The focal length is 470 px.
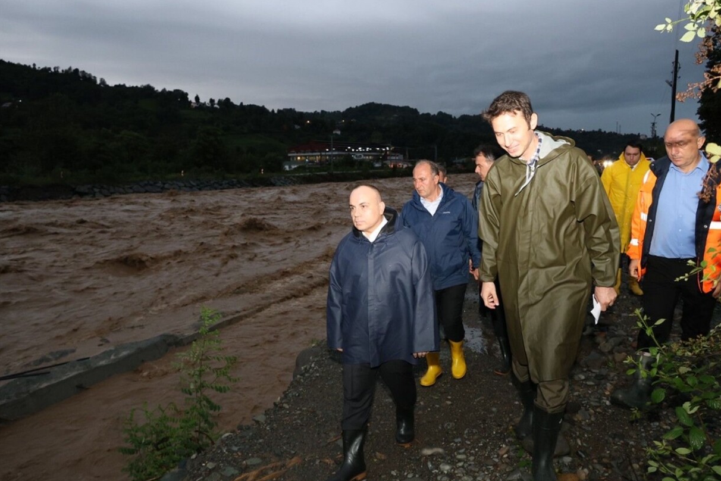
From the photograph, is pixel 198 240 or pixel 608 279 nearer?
pixel 608 279

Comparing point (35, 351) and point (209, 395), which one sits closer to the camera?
point (209, 395)

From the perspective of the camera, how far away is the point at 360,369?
10.4ft

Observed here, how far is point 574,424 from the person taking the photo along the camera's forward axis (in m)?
3.64

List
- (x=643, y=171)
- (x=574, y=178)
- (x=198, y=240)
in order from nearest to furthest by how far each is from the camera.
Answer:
(x=574, y=178) → (x=643, y=171) → (x=198, y=240)

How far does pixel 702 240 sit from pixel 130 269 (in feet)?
45.5

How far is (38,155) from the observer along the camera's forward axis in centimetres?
3565

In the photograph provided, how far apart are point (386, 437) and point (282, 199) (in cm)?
2836

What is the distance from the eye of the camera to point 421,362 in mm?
5083

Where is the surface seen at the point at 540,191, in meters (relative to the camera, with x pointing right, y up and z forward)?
(1.03, 0.28, 2.69)

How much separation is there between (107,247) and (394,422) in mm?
15025

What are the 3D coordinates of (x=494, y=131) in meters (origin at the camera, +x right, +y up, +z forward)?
(0.77, 0.62, 2.71)

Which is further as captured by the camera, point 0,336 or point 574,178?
point 0,336

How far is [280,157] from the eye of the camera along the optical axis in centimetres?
6289

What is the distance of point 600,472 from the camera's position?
3059 millimetres

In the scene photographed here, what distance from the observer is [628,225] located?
5859 millimetres

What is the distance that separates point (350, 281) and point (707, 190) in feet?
6.85

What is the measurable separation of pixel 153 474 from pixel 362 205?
2889 mm

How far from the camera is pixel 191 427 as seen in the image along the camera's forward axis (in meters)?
4.20

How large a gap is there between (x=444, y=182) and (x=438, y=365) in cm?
189

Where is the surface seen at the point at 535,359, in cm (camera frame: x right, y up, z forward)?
(100, -68, 271)

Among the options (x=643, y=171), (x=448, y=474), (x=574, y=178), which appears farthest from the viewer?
(x=643, y=171)

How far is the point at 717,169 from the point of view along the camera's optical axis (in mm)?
3233
